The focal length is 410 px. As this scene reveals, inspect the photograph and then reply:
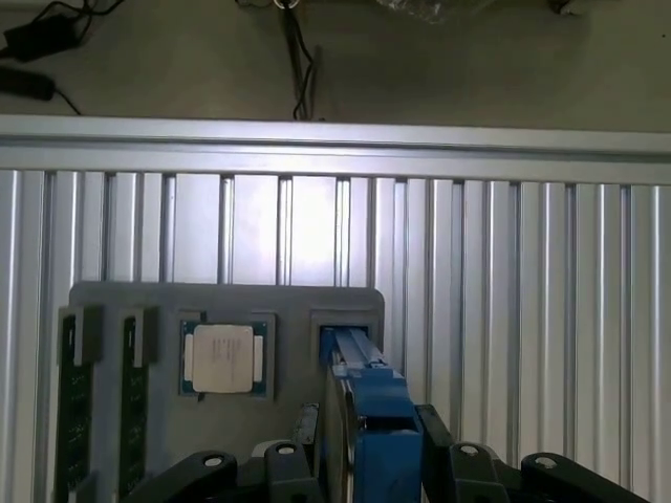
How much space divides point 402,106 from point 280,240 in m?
0.97

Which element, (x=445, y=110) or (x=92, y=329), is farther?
(x=445, y=110)

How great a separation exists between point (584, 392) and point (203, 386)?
0.26m

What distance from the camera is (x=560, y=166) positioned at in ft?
0.95

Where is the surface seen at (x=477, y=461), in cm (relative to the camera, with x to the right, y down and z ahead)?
(3.2, 4.6, 9.1)

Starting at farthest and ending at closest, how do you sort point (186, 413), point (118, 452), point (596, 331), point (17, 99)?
point (17, 99) → point (596, 331) → point (186, 413) → point (118, 452)

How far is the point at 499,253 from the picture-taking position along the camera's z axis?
0.29m

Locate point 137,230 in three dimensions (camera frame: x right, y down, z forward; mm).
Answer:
(-134, -18, 279)

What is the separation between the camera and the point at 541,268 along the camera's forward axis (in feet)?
0.94

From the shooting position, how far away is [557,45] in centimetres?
117.5

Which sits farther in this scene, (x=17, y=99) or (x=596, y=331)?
(x=17, y=99)

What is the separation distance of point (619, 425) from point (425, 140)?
0.790 ft

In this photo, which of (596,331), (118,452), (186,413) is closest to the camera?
(118,452)

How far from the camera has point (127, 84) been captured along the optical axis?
110.8cm

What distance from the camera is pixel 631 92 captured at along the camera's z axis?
1.18 meters

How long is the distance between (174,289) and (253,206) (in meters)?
0.07

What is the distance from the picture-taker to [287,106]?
1.13 m

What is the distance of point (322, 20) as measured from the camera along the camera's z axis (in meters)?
1.15

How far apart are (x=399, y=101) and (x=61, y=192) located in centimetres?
101.3

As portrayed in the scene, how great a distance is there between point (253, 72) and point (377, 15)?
389 mm

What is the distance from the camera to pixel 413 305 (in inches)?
11.14

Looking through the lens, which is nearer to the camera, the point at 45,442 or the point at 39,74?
the point at 45,442

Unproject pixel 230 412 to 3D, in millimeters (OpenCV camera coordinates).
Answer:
(-67, 100, 264)
